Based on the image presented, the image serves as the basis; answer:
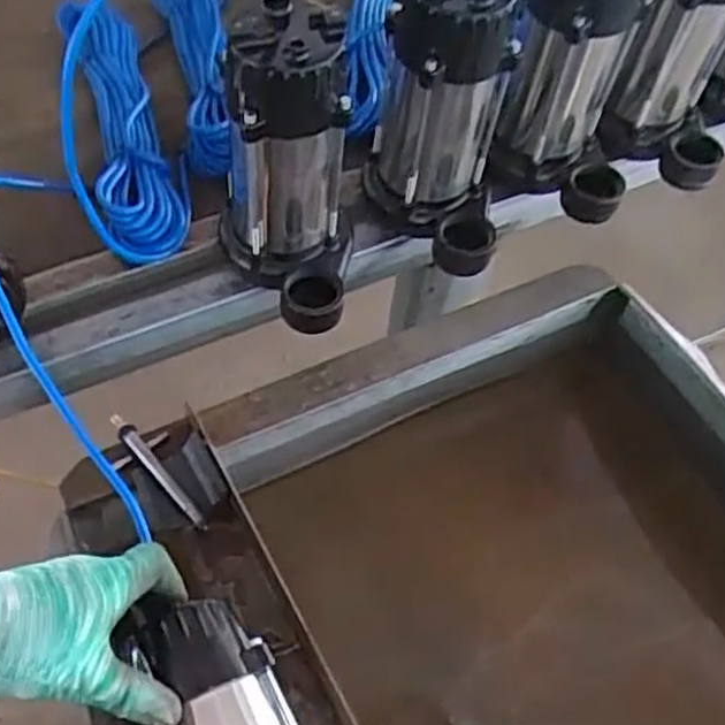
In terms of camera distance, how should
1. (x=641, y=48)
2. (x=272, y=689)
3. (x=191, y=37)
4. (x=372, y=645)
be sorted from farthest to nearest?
(x=191, y=37) > (x=641, y=48) > (x=372, y=645) > (x=272, y=689)

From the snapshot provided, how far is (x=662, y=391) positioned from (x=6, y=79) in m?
0.832

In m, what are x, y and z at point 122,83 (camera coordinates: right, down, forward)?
(-0.257, -0.295, 0.894)

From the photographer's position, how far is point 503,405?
0.923m

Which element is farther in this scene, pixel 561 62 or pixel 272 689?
pixel 561 62

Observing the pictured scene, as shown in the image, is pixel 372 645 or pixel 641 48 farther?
pixel 641 48

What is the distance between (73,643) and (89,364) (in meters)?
0.356

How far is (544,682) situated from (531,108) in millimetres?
534

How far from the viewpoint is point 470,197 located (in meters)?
0.847

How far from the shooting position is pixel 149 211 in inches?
30.95

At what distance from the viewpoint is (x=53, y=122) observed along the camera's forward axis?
89.4 centimetres

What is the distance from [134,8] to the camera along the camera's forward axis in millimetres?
1065

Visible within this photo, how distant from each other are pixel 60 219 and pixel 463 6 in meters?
0.406

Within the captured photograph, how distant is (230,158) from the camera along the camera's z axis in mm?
845

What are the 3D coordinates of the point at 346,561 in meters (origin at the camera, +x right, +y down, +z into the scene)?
(-0.015, 0.177, 0.739)

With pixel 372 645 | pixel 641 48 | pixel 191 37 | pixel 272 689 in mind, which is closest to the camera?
pixel 272 689

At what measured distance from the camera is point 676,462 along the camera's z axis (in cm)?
100.4

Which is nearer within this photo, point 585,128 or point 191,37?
point 585,128

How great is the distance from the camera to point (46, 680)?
43.2 cm

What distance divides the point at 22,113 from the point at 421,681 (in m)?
0.735

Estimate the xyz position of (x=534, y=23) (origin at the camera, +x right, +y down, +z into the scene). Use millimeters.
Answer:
(142, -284, 741)

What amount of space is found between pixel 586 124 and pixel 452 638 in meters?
0.517

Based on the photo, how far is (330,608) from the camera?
0.725 m
